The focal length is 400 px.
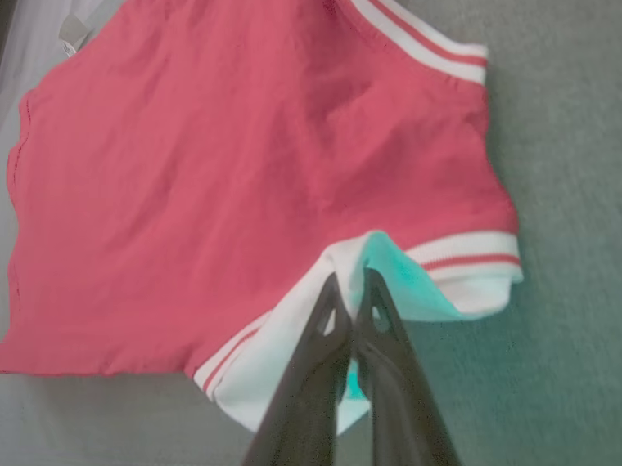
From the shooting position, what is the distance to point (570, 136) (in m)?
0.14

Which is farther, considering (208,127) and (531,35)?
(208,127)

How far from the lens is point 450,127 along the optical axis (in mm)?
149

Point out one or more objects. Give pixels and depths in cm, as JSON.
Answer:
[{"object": "garment", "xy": [218, 169], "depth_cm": 23.2}]

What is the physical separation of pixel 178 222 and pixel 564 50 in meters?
0.21

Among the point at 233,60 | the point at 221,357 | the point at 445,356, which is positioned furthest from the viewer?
the point at 233,60

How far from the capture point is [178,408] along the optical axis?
24.8 cm

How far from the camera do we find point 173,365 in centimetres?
21.0

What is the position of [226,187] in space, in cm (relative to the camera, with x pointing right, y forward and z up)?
(-4.5, 22.3, 2.4)

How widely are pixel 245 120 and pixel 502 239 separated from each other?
14.7 cm

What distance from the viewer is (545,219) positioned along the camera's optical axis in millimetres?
138

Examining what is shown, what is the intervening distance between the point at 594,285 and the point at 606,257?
10 mm

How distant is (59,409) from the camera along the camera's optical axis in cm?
33.3

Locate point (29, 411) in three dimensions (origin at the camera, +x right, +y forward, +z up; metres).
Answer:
(-0.248, 0.364, -0.158)

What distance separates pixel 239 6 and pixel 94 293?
210 mm

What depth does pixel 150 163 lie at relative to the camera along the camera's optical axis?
0.28 m

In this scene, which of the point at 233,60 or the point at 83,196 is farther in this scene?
the point at 83,196

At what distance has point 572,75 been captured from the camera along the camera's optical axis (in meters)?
0.14
